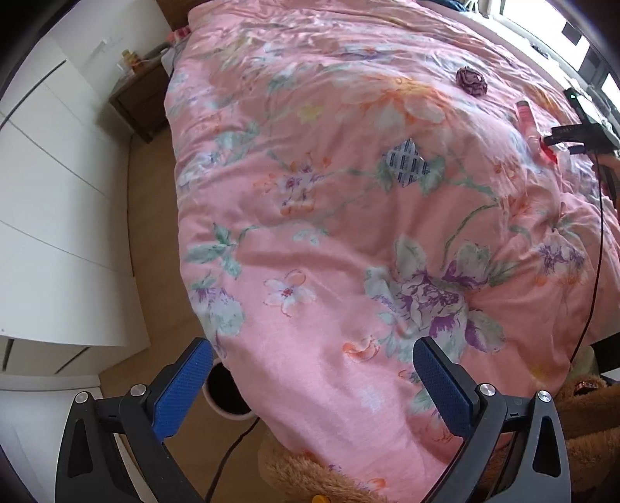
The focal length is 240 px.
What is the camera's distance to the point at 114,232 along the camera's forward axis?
2.801ft

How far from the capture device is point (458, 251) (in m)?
0.229

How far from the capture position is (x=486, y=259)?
214 mm

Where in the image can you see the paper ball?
(471, 80)

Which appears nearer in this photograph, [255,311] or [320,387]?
[320,387]

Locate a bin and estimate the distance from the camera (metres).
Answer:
[229, 395], 0.610 metres

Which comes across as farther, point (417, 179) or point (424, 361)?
point (417, 179)

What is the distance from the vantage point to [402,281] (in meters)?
0.274

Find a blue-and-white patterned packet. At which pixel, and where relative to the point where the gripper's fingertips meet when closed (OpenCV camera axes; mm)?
[407, 163], offset (114, -161, 119)

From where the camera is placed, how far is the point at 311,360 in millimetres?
215

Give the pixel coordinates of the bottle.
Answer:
(526, 114)

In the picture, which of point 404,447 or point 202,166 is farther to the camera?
point 202,166

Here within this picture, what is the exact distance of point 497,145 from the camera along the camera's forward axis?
20.3cm

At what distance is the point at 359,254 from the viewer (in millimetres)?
287

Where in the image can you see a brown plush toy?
(310, 476)

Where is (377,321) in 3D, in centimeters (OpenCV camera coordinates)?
(7.0, 5.6, 24.3)

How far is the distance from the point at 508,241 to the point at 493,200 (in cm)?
5.0

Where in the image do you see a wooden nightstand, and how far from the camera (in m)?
[142, 105], 0.885 m

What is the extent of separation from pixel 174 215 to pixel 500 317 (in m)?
1.173

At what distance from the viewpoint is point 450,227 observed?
23.4 cm

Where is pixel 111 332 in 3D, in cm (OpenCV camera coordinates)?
(-74.3, 23.8, 62.7)

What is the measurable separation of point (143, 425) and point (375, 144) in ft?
1.064

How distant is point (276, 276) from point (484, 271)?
24.6 cm
